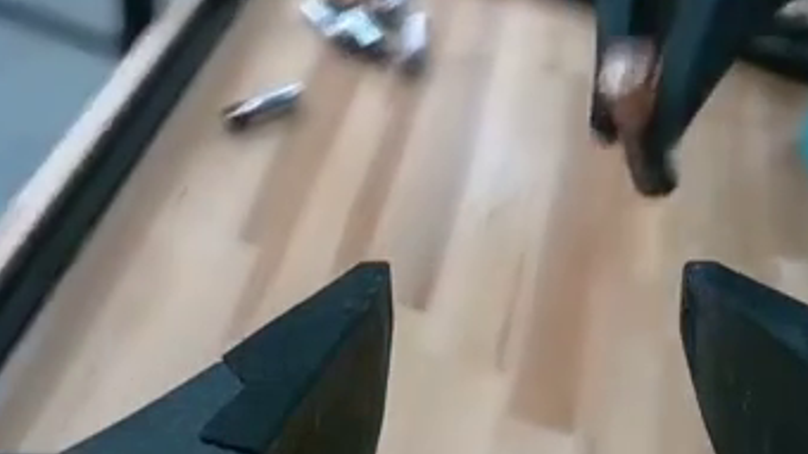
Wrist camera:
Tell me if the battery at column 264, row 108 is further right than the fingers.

No.

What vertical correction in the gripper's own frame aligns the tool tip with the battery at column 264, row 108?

Down by 2.9 in.

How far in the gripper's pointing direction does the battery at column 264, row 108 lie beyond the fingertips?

Approx. 14.4 in.

